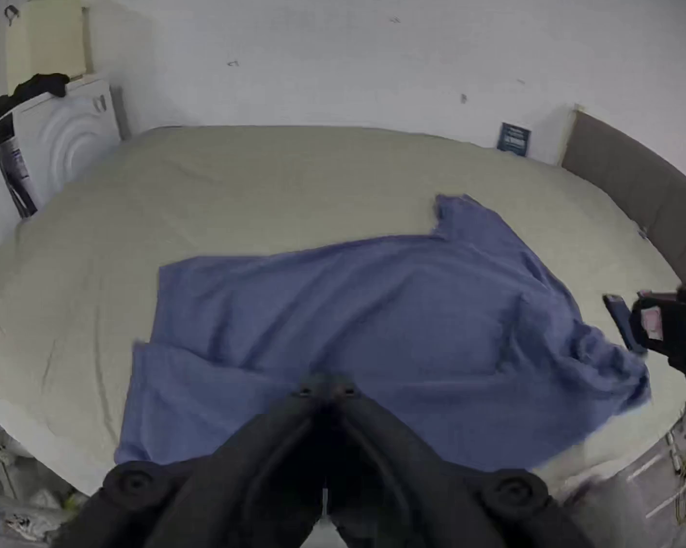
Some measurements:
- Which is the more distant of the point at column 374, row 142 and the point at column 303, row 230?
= point at column 374, row 142
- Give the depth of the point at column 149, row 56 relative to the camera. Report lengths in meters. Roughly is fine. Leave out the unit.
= 0.75
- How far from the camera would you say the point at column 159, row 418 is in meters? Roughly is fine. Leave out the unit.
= 0.20
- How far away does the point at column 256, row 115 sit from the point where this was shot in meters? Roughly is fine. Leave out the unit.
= 1.00
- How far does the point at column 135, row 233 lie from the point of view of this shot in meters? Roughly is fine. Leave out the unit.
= 0.40
